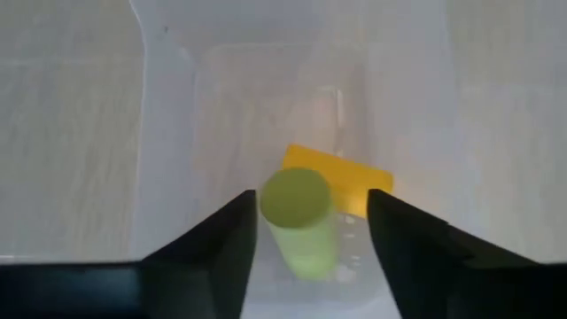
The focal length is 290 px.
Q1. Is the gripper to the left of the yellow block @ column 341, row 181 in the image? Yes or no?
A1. Yes

